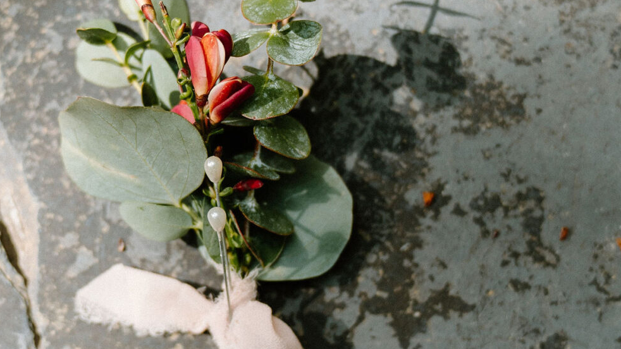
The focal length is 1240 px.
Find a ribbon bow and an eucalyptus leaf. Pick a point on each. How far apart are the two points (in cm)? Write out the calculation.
Ribbon bow: pixel (193, 312), depth ≈ 38.1 cm
Eucalyptus leaf: pixel (130, 152), depth ≈ 35.6 cm
Gap across the image ≈ 5.3 cm
Depth gap = 38.1 − 35.6 = 2.5 cm
Distance = √(gap across the image² + depth gap²) = √(5.3² + 2.5²) = 5.9 cm
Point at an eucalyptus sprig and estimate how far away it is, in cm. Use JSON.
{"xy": [210, 126], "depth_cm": 36.0}
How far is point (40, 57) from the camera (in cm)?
40.8
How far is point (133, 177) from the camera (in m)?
0.36
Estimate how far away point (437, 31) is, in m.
0.41
